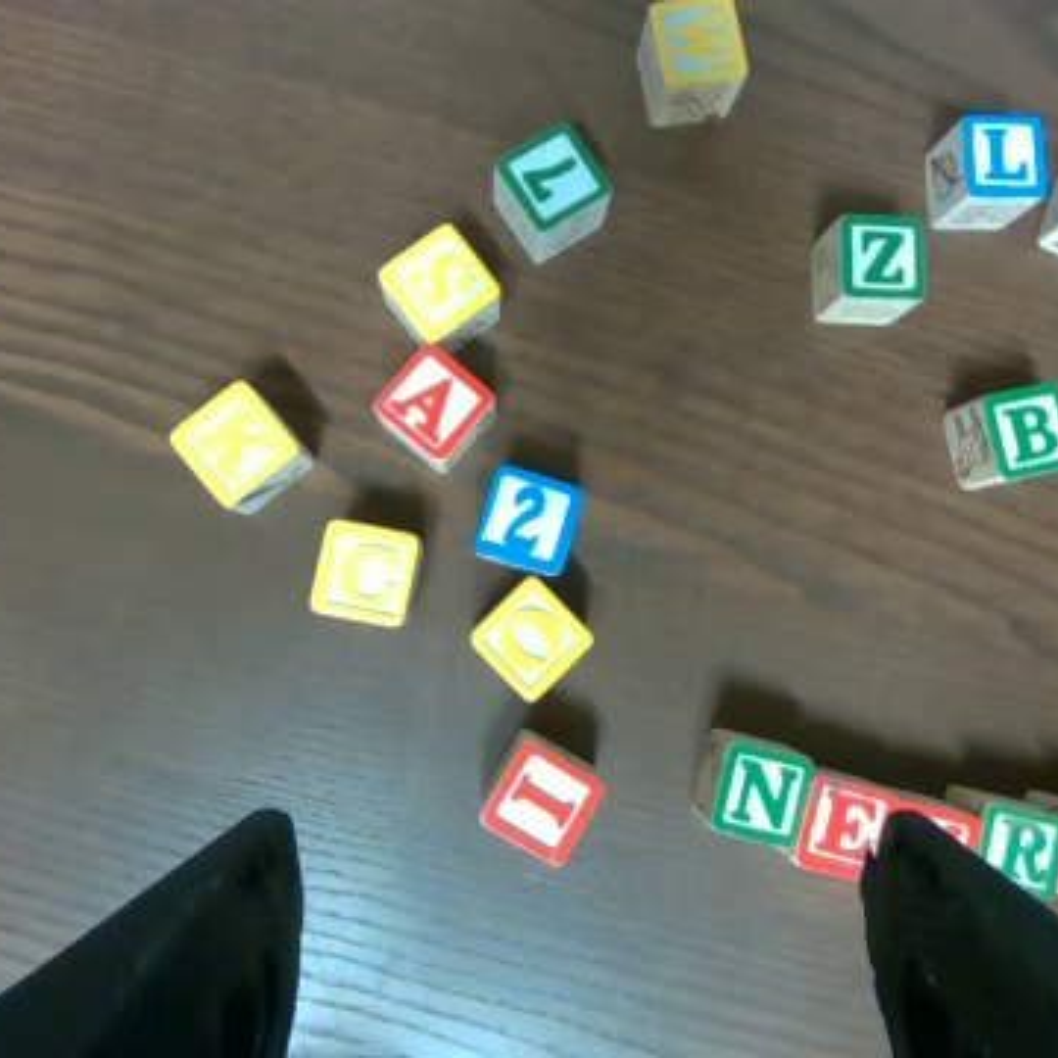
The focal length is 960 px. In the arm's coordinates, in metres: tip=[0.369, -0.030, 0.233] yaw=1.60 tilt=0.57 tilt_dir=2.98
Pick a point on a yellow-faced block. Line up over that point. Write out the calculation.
Yellow-faced block: pixel (533, 642)
Where the gripper would land: (492, 696)
Error right in the picture ~ 0.013 m
Error up in the picture ~ 0.019 m
Picture right, in the arm's axes = (cos(yaw), sin(yaw)) = (cos(1.60), sin(1.60)) = (-0.029, 1.000)
Picture up, in the arm's axes = (-sin(yaw), cos(yaw)) = (-1.000, -0.029)
Move = error right * picture right + error up * picture up = 0.013 * (-0.029, 1.000) + 0.019 * (-1.000, -0.029) = (-0.019, 0.012) m
New position = tip + move = (0.369, -0.030) + (-0.019, 0.012) = (0.350, -0.018) m
Length of the move = sqrt((-0.019)**2 + 0.012**2) = 0.022 m
Lined up before the move (within 0.02 m)? 0.022 >= 0.02, so no
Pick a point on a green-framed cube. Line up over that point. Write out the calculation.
Green-framed cube: pixel (874, 245)
Where the gripper would land: (492, 696)
Error right in the picture ~ 0.128 m
Error up in the picture ~ 0.155 m
Picture right, in the arm's axes = (cos(yaw), sin(yaw)) = (cos(1.60), sin(1.60)) = (-0.029, 1.000)
Picture up, in the arm's axes = (-sin(yaw), cos(yaw)) = (-1.000, -0.029)
Move = error right * picture right + error up * picture up = 0.128 * (-0.029, 1.000) + 0.155 * (-1.000, -0.029) = (-0.159, 0.124) m
New position = tip + move = (0.369, -0.030) + (-0.159, 0.124) = (0.210, 0.094) m
Length of the move = sqrt((-0.159)**2 + 0.124**2) = 0.202 m
Lined up before the move (within 0.02 m)? 0.202 >= 0.02, so no
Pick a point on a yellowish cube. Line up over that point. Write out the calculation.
Yellowish cube: pixel (248, 456)
Where the gripper would land: (492, 696)
Error right in the picture ~ -0.079 m
Error up in the picture ~ 0.076 m
Picture right, in the arm's axes = (cos(yaw), sin(yaw)) = (cos(1.60), sin(1.60)) = (-0.029, 1.000)
Picture up, in the arm's axes = (-sin(yaw), cos(yaw)) = (-1.000, -0.029)
Move = error right * picture right + error up * picture up = -0.079 * (-0.029, 1.000) + 0.076 * (-1.000, -0.029) = (-0.074, -0.081) m
New position = tip + move = (0.369, -0.030) + (-0.074, -0.081) = (0.295, -0.111) m
Length of the move = sqrt((-0.074)**2 + (-0.081)**2) = 0.110 m
Lined up before the move (within 0.02 m)? 0.110 >= 0.02, so no
